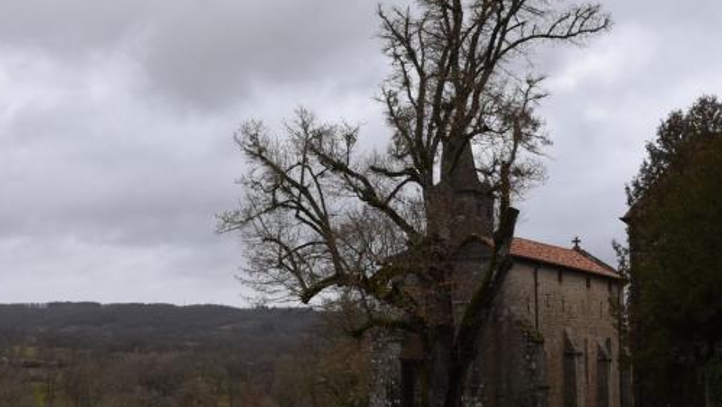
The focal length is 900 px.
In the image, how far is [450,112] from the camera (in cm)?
3303

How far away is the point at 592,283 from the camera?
2053 inches

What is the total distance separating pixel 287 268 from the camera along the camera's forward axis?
3171 cm

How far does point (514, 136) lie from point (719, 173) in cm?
658

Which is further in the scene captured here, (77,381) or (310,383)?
(77,381)

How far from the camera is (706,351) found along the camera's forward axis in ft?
98.3

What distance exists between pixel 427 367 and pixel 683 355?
9.12m

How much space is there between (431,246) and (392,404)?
13143mm

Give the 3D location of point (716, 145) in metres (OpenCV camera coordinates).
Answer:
(11.50, -1.87, 29.04)

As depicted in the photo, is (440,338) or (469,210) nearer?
(440,338)

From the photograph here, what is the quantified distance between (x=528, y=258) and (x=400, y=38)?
15450 millimetres

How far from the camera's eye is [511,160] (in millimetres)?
30497

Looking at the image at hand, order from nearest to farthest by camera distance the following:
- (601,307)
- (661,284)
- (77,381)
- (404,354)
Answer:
(661,284) → (404,354) → (601,307) → (77,381)

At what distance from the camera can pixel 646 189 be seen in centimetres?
4041

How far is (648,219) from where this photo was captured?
115 ft

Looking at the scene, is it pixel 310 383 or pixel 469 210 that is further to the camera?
pixel 310 383

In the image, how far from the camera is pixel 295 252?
105ft

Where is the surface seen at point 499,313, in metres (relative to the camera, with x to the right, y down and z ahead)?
(6.51, 5.15, 41.96)

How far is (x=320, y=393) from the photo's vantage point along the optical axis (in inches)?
2455

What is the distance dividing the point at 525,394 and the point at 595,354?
1214 centimetres

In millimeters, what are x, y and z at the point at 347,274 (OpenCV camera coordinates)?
(-446, 2433, 30734)

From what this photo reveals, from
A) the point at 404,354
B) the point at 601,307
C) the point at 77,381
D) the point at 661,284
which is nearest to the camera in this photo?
the point at 661,284

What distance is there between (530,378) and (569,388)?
6457 millimetres
